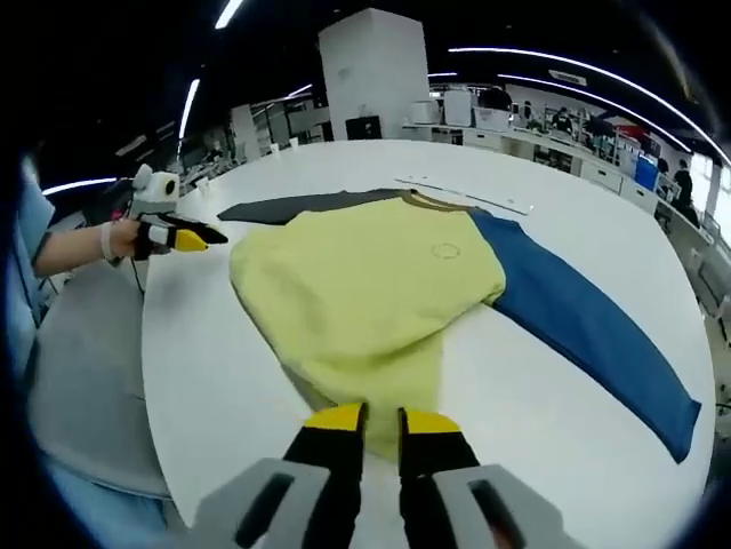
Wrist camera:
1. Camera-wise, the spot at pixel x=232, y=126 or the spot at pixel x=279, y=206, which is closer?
The spot at pixel x=279, y=206
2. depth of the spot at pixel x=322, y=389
0.150 m
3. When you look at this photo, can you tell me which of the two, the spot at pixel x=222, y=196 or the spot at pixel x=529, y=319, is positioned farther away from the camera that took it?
The spot at pixel x=222, y=196
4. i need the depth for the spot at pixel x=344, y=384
0.150 m
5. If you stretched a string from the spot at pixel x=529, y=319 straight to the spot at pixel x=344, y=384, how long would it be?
0.163 m
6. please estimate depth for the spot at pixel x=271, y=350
0.190 m
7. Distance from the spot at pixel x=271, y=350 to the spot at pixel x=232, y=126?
5.910 m
